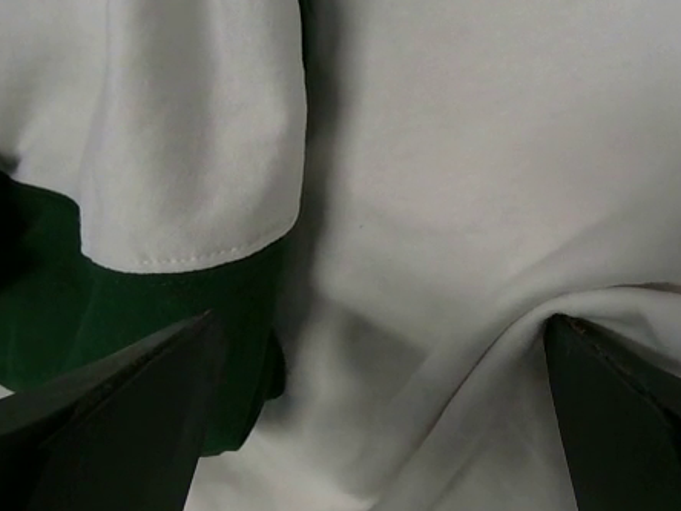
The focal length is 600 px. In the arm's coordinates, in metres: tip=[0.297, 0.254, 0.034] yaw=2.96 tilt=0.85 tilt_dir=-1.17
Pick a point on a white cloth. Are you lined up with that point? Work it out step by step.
White cloth: pixel (611, 102)
Spot straight below the gripper: (429, 305)
Error right in the picture ~ 0.046 m
Error up in the picture ~ 0.054 m
Picture right, in the arm's axes = (cos(yaw), sin(yaw)) = (cos(2.96), sin(2.96)) = (-0.984, 0.181)
Picture up, in the arm's axes = (-sin(yaw), cos(yaw)) = (-0.181, -0.984)
Move = error right * picture right + error up * picture up = 0.046 * (-0.984, 0.181) + 0.054 * (-0.181, -0.984) = (-0.055, -0.045) m
Goal = tip + move = (0.297, 0.254) + (-0.055, -0.045) = (0.242, 0.209) m
Length of the move = sqrt((-0.055)**2 + (-0.045)**2) = 0.071 m
Lined up (within 0.02 m)? 0.071 >= 0.02, so no
